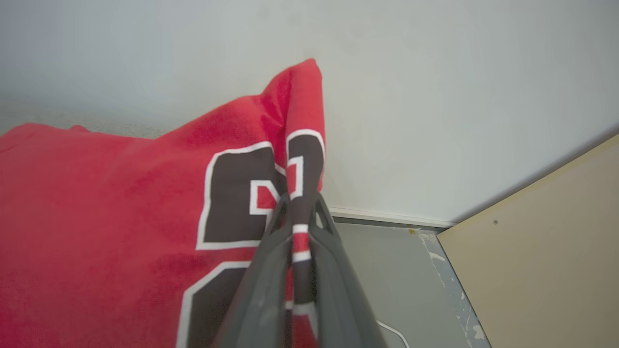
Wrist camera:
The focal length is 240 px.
the point at (553,132) z distance from camera: 48 centimeters
the point at (368,63) z distance from camera: 32 centimeters
the point at (69,90) z distance from camera: 27 centimeters
the point at (435,122) z distance from camera: 42 centimeters
the point at (419,116) z distance from camera: 40 centimeters
the point at (294,21) z distance from camera: 26 centimeters
the point at (344,22) depth (from camera): 27 centimeters
the point at (419,116) → the point at (368,63) length: 15 centimeters
